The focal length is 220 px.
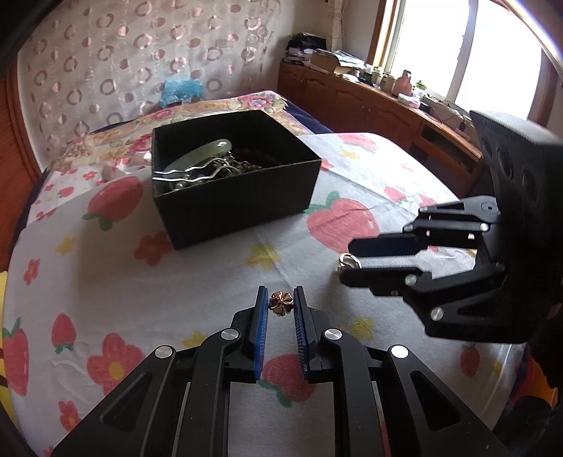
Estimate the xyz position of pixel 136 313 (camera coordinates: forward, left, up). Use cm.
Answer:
(12.3, 10.4, -5.3)

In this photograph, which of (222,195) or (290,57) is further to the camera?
(290,57)

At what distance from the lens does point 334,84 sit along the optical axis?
1313 mm

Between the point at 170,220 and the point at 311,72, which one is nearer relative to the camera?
the point at 170,220

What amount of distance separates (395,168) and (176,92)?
189.2 centimetres

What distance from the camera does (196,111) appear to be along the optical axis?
0.991 m

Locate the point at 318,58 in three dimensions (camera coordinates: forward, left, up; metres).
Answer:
(1.301, -0.306, 1.495)

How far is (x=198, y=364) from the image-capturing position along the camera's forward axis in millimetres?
62

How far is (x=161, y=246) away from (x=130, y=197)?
0.088 metres

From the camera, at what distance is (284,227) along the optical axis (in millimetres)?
190

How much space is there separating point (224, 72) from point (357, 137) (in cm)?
183.7

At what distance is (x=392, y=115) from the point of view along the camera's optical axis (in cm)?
107.2

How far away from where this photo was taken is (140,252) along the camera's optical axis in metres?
0.153

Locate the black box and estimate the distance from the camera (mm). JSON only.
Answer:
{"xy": [225, 197], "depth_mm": 145}

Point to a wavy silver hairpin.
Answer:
(202, 178)

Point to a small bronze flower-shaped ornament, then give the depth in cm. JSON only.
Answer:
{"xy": [280, 303], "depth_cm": 11.7}

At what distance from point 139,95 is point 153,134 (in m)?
1.857

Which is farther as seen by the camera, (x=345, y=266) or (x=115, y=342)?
(x=345, y=266)

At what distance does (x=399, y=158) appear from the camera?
33.1cm

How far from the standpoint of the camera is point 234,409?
0.320 feet
